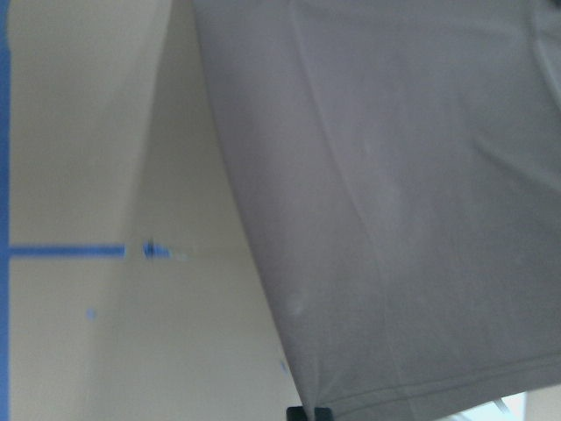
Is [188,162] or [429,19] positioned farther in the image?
[429,19]

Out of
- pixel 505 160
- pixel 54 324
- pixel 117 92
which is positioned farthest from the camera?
pixel 505 160

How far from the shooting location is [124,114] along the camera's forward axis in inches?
12.82

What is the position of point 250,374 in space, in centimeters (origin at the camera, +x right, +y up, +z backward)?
(-2.5, -13.0, -32.6)

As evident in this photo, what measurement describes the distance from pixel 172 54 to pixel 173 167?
0.298ft

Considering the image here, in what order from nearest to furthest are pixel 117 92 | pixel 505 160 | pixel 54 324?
pixel 54 324, pixel 117 92, pixel 505 160

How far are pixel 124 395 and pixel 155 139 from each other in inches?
7.88

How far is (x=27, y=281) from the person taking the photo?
0.297 m

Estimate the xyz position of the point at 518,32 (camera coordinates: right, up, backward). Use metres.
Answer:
(0.235, 0.179, -0.401)

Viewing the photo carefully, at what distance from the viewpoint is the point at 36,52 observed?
30.8 cm

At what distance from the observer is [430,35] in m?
0.377

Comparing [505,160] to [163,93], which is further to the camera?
[505,160]

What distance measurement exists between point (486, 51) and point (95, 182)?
37.5 cm

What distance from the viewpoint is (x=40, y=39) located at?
30.9 centimetres

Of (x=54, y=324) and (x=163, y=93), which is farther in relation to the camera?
(x=163, y=93)

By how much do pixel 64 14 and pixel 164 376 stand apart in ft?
0.951

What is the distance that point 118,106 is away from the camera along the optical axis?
0.324 meters

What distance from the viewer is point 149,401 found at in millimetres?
312

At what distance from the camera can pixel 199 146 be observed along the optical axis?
1.074 feet

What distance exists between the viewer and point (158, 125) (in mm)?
331

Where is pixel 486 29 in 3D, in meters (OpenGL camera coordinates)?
(0.197, 0.177, -0.391)

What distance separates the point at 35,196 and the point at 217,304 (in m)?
0.162

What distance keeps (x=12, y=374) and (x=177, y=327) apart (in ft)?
0.392
